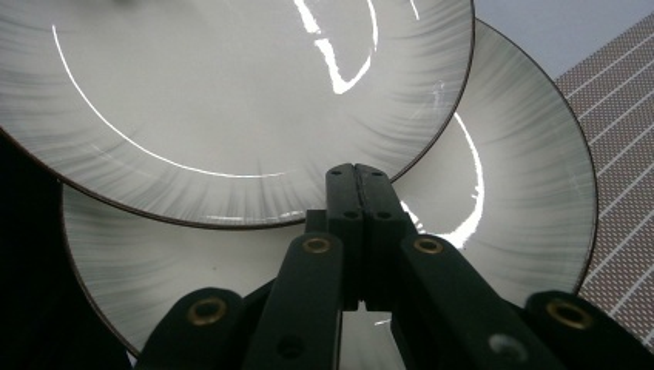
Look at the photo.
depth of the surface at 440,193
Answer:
about 13.3 cm
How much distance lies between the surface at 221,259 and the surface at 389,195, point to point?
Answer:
about 6.8 cm
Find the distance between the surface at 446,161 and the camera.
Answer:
about 14.1 cm
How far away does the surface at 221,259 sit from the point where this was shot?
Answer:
about 12.1 cm
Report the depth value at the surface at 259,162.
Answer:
about 13.9 cm
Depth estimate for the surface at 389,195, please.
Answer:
about 8.8 cm
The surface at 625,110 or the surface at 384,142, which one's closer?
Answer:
the surface at 384,142
